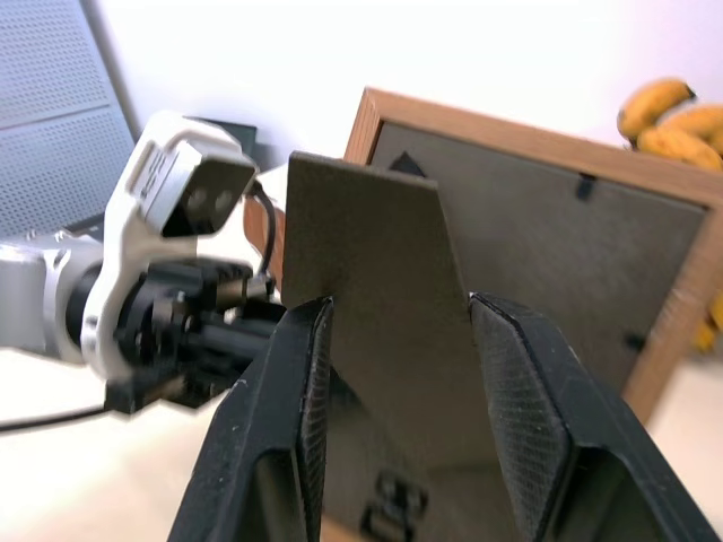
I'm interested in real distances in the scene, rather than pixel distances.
The direct distance between the spot at (293, 268) and the spot at (551, 258) works out to 0.094 metres.
The direct distance between the spot at (214, 143) and the spot at (539, 477) works out to 0.171 metres.
The direct distance between the spot at (603, 407) and the spot at (123, 197) works out to 0.179 metres.
Given the spot at (214, 143) and the spot at (603, 407), the farther one from the lens is the spot at (214, 143).
Given the spot at (123, 197) and the spot at (293, 268), the farther one from the lens is the spot at (123, 197).
The camera sees the spot at (539, 477) at a depth of 0.064 metres.
The spot at (438, 171) appears at a camera distance of 0.164 metres.
